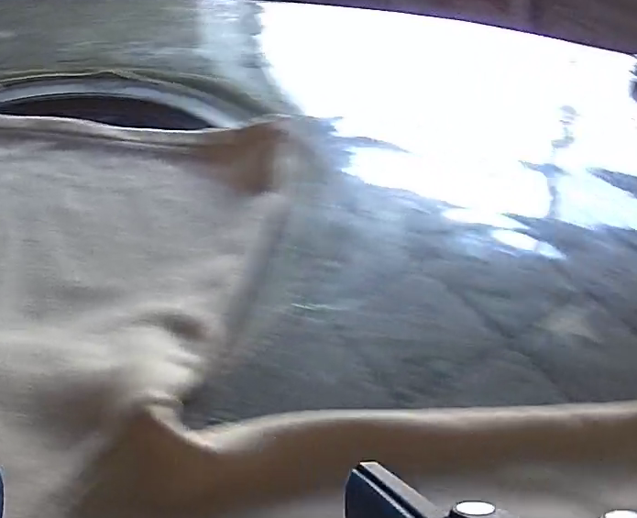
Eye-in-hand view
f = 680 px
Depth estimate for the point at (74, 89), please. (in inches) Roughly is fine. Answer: 16in
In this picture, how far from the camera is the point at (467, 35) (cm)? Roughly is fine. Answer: 55cm
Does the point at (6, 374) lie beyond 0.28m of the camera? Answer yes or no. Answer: No
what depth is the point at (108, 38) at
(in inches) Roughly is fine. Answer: 19in
